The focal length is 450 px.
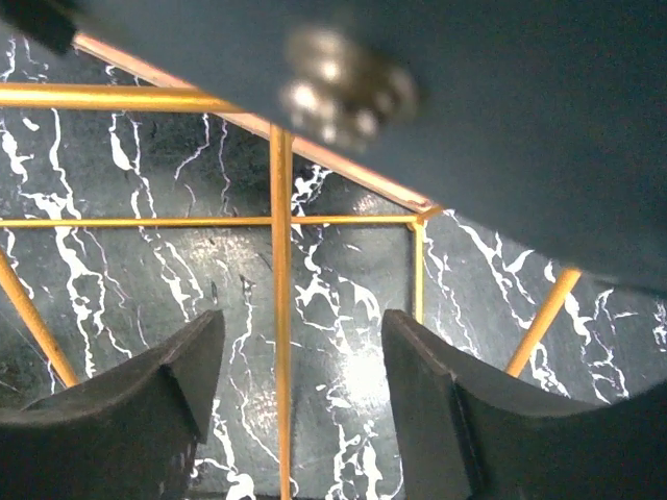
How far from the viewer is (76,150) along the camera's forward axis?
0.971ft

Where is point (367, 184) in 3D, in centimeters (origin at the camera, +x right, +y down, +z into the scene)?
(2.2, -4.3, 30.4)

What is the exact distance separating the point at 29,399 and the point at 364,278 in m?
0.24

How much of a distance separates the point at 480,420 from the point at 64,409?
0.194ft

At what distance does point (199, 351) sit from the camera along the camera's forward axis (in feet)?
0.35

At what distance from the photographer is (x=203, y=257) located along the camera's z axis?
29.9cm

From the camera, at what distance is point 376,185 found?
0.980ft

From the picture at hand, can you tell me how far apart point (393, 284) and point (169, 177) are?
168mm

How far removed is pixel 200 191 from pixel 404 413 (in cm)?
23.3

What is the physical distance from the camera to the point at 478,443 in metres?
0.07

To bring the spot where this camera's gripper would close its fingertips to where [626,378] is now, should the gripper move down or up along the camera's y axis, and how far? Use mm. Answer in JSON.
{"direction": "down", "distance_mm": 69}

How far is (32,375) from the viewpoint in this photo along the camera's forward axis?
0.29m

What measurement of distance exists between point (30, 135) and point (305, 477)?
29.6 cm

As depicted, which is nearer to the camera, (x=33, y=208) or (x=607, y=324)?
(x=33, y=208)

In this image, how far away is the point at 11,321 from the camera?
288 mm

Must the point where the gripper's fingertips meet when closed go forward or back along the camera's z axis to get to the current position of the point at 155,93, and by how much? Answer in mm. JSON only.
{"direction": "back", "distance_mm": 52}

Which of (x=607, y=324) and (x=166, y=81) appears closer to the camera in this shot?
(x=166, y=81)

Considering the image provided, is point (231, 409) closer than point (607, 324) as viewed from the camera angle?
Yes

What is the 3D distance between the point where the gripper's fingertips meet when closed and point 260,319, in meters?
0.16

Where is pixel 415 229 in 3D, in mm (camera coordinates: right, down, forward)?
(55, -14, 309)

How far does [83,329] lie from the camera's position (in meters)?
0.29

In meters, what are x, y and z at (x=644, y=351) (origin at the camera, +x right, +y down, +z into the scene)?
(0.212, 0.070, 0.318)

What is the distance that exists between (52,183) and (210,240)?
4.47 inches

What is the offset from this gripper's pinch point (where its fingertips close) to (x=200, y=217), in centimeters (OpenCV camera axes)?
(-7.3, -4.1, 15.2)

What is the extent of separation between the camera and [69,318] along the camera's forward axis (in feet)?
0.95
